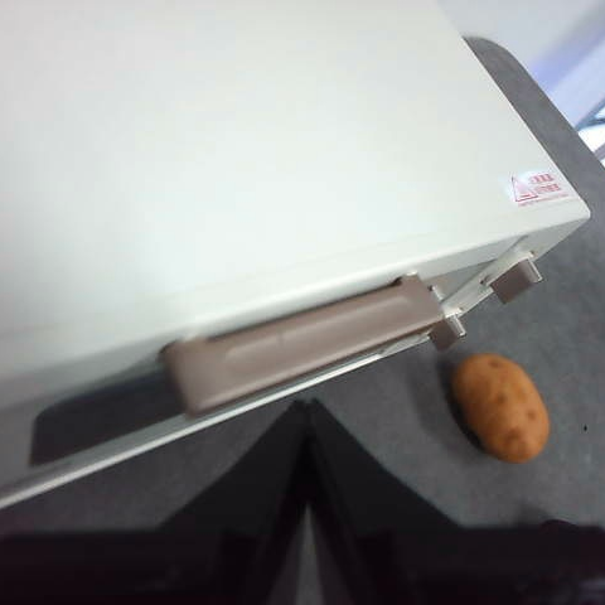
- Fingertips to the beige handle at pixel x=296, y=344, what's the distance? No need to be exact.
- 4 inches away.
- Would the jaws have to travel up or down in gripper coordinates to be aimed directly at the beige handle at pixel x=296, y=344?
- The gripper should go down.
